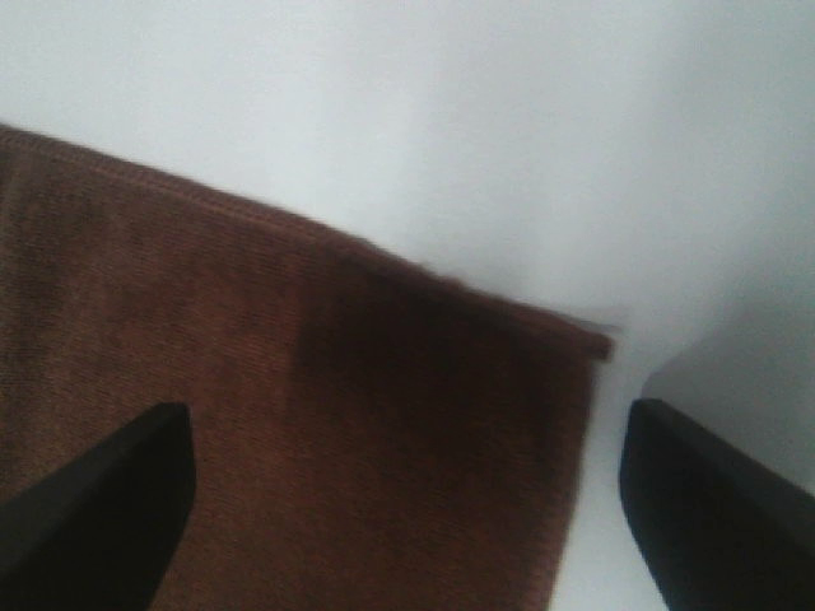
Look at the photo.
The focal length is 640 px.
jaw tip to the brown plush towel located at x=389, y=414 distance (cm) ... 1.2
